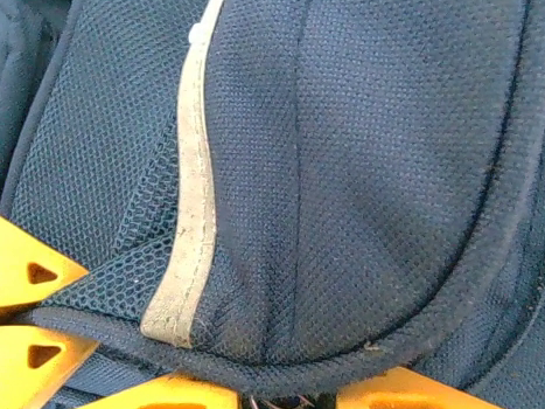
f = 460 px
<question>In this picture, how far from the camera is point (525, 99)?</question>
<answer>6.5 centimeters.</answer>
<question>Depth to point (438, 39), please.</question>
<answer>7.2 centimeters.</answer>
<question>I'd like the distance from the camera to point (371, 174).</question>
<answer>7.2 centimeters.</answer>
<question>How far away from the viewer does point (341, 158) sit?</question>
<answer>7.4 centimeters.</answer>
